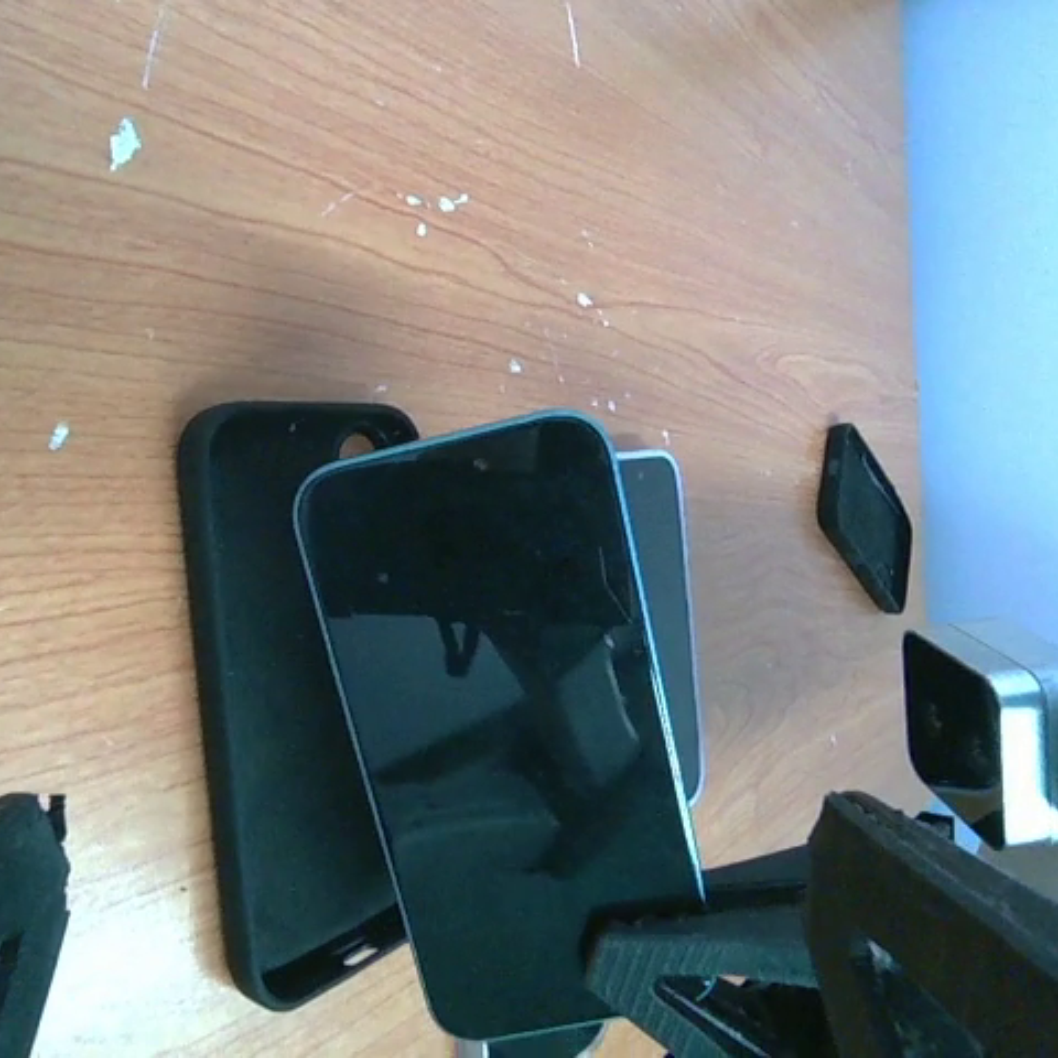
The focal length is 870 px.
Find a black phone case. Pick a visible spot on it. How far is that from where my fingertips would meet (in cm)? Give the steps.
Where the fingertips would meet: pixel (432, 847), depth ≈ 9.5 cm
Black phone case: pixel (307, 898), depth ≈ 22.4 cm
Ahead = object depth - fingertip depth = 22.4 - 9.5 = 12.9 cm
Right of the fingertips ≈ -3.1 cm
Down from the fingertips ≈ 6.1 cm
Total distance = sqrt(ahead^2 + right^2 + down^2) = sqrt(12.9^2 + (-3.1)^2 + 6.1^2) = 14.6 cm
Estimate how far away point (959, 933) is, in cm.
6.6
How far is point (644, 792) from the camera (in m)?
0.19
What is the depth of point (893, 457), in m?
0.64
